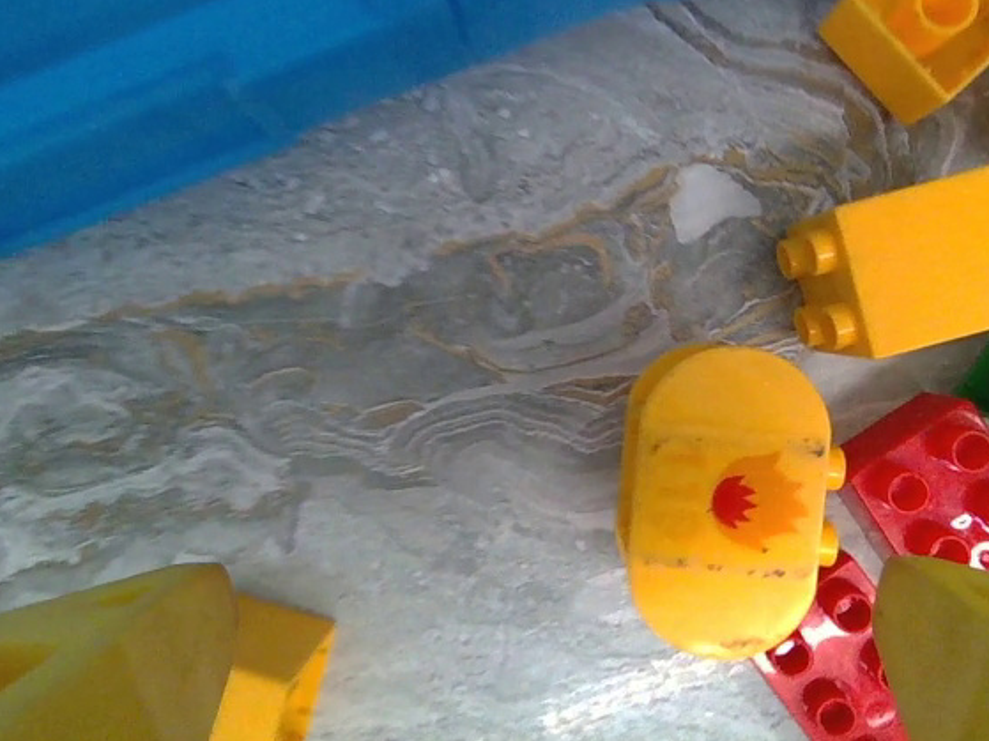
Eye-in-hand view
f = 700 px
For alignment with the small yellow lego at [269, 692], how should the TCP move across and up or down in its own frame? A rough figure will do.
Answer: 58 millimeters left, 56 millimeters down
Which direction and how far sideways to align the fingertips with the rounded yellow lego at [728, 499]? A rough figure will do.
Answer: 35 millimeters right
Teleop check — nudging the hand 10 millimeters forward, would it still be short of the small yellow lego at [269, 692]?
Answer: yes
Forward distance along the gripper's axis, fingertips to the rounded yellow lego at [728, 499]? A rough figure will do.
Answer: roughly 42 millimeters
